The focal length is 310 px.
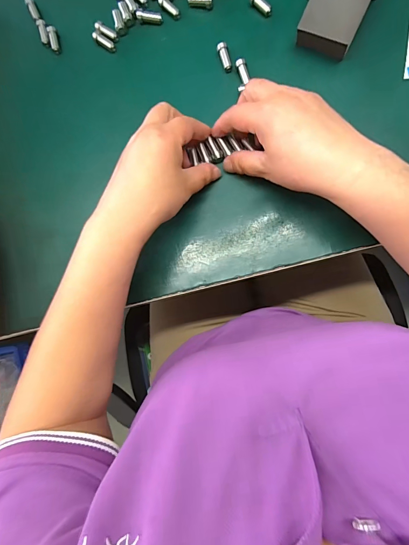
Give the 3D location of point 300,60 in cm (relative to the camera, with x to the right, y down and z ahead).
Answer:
(9.7, -21.5, 31.6)

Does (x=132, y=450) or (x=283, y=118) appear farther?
(x=283, y=118)

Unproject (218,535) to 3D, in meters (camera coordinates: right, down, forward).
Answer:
(0.007, 0.129, 0.154)

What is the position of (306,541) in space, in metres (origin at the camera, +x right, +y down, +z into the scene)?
(0.045, 0.118, 0.138)

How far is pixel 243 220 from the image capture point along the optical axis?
30.3 centimetres

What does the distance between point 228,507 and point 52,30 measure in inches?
18.49

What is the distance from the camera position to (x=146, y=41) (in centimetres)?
33.8

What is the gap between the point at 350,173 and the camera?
0.22 meters

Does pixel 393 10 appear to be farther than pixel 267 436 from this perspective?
Yes

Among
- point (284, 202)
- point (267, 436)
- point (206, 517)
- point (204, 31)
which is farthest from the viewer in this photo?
point (204, 31)

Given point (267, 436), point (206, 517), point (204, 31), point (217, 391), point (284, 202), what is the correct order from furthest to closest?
point (204, 31)
point (284, 202)
point (217, 391)
point (267, 436)
point (206, 517)

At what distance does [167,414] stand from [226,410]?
41mm

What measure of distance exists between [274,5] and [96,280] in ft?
1.10

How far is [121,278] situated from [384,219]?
0.663 feet

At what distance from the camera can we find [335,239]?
0.29 metres

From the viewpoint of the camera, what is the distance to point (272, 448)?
0.599 ft

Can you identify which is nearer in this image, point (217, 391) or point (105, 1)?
point (217, 391)

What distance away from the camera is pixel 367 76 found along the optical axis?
307 mm

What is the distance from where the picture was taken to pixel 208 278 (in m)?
0.30

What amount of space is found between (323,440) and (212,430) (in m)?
0.07

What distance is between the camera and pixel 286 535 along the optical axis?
0.487 ft

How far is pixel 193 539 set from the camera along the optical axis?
152mm

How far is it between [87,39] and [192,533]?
44.7 cm
